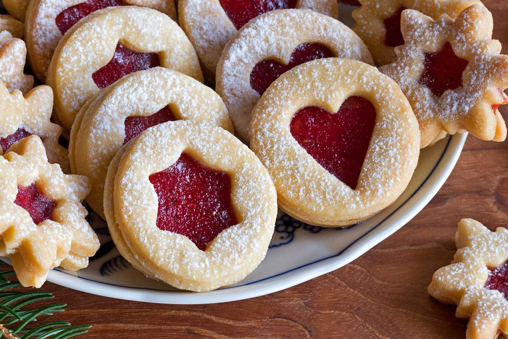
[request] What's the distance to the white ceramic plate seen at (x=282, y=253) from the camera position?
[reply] 11.2in.
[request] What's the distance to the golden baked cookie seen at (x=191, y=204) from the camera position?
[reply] 10.4in.
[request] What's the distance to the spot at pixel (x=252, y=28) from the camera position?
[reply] 11.5in.
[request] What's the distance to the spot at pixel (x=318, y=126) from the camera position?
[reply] 11.1in.
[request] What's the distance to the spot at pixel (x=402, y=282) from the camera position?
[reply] 11.8in.
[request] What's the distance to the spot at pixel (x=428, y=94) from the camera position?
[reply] 11.3in.
